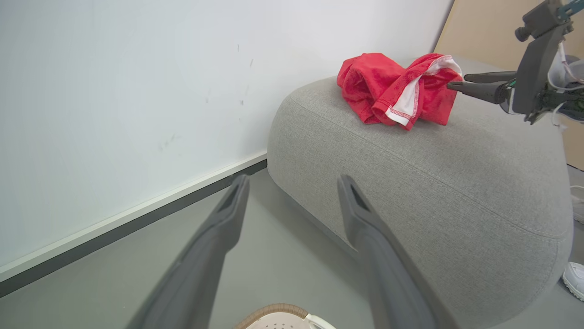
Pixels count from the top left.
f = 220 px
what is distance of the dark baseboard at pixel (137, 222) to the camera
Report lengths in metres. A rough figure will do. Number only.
0.50
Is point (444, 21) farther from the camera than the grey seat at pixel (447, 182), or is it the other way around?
point (444, 21)
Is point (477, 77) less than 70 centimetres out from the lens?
Yep.
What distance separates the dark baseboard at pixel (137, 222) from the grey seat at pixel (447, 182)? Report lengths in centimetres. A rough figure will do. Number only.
62
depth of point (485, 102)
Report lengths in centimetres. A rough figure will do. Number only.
47
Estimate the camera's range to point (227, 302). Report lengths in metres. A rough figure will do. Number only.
0.43
